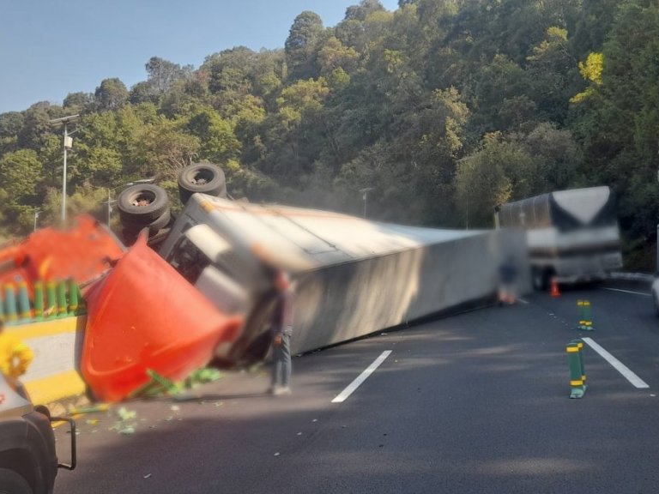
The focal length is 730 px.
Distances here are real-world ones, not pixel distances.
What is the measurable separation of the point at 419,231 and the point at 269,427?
2.43 metres

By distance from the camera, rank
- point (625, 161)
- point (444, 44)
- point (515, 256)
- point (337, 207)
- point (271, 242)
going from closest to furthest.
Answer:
point (271, 242)
point (337, 207)
point (515, 256)
point (444, 44)
point (625, 161)

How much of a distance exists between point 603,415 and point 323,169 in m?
3.76

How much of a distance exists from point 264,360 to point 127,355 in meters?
0.85

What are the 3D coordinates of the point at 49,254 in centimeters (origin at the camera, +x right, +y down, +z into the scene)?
(-125, 3, 328)

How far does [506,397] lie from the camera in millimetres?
8091

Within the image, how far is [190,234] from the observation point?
4.03 meters

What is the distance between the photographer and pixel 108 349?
476cm

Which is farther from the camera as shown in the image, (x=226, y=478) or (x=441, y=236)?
(x=441, y=236)

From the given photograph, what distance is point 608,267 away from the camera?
47.1 ft

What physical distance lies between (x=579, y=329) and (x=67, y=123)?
37.0ft

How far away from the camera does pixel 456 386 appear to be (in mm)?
8911

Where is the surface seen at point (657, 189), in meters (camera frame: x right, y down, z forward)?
(9.92, -1.72, 21.84)

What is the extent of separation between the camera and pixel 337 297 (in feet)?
24.4

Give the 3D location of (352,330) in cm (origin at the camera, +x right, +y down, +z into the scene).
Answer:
(33, 121, 1050)

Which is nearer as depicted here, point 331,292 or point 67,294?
point 67,294

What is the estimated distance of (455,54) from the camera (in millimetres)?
17480

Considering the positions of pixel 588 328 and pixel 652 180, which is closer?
pixel 588 328

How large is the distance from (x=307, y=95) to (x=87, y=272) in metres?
3.12

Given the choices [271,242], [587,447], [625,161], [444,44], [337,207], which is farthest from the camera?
[625,161]

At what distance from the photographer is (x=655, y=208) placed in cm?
1896

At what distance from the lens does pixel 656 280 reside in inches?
578

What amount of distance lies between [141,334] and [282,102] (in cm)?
283
